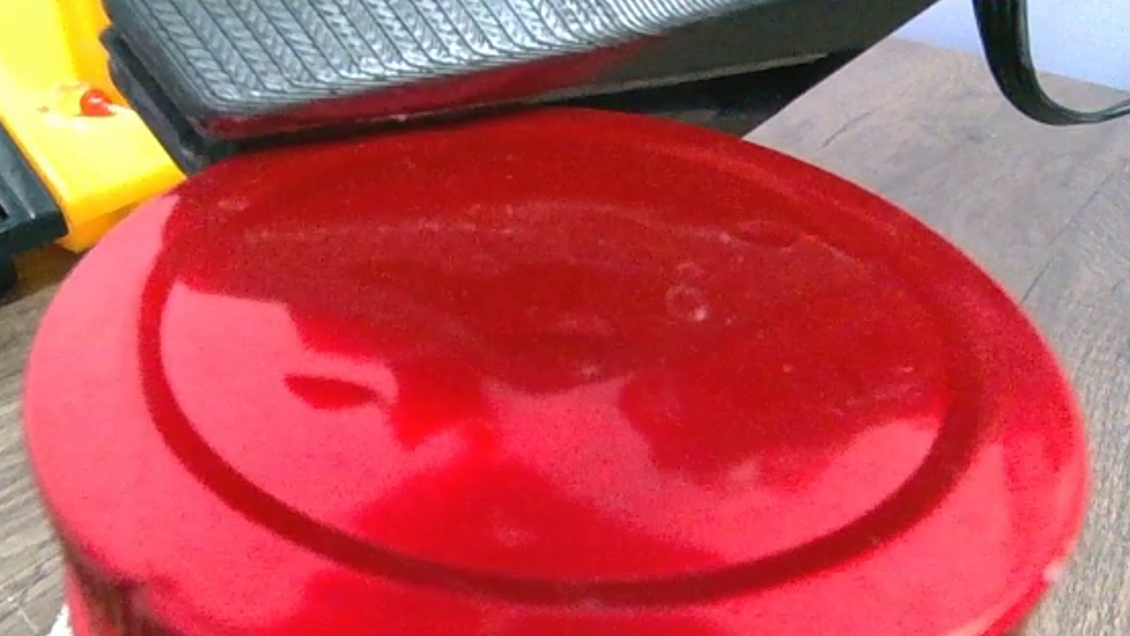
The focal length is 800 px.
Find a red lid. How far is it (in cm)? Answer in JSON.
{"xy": [579, 467], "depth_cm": 4.8}
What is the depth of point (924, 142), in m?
0.36
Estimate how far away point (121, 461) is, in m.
0.05
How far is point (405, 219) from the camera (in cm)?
6.5
